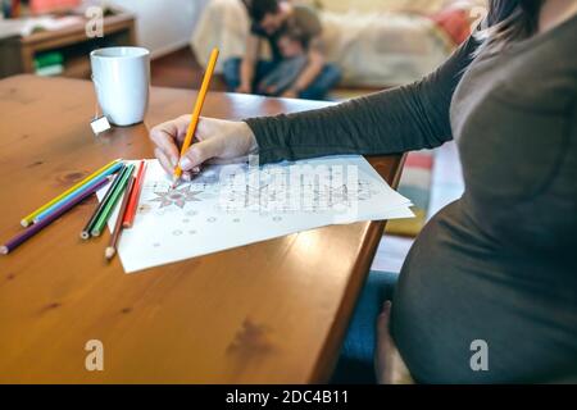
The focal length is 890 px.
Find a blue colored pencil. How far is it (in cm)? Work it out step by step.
Location: (77, 192)
Edge pixels: (35, 221), (122, 163)
Apparent span = √((122 − 35)² + (221 − 163)²) = 105 px
Physical span ≈ 10.9 cm
Depth = focal length × physical span ÷ apparent span = 890 × 10.9 ÷ 105 = 92.4 cm
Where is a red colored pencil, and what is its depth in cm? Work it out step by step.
Location: (135, 197)
Edge pixels: (126, 227), (144, 162)
Apparent span = √((144 − 126)² + (227 − 162)²) = 67 px
Physical span ≈ 6.9 cm
Depth = focal length × physical span ÷ apparent span = 890 × 6.9 ÷ 67 = 91.7 cm
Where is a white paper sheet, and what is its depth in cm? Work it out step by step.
Location: (250, 208)
Edge pixels: (109, 226), (386, 185)
Apparent span = √((386 − 109)² + (226 − 185)²) = 280 px
Physical span ≈ 29.5 cm
Depth = focal length × physical span ÷ apparent span = 890 × 29.5 ÷ 280 = 93.8 cm
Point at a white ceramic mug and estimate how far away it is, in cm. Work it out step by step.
Location: (122, 83)
Edge pixels: (117, 48), (127, 124)
Apparent span = √((127 − 117)² + (124 − 48)²) = 77 px
Physical span ≈ 10.2 cm
Depth = focal length × physical span ÷ apparent span = 890 × 10.2 ÷ 77 = 117.9 cm
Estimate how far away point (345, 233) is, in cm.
88.4
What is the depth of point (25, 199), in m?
0.957
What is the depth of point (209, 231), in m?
0.889
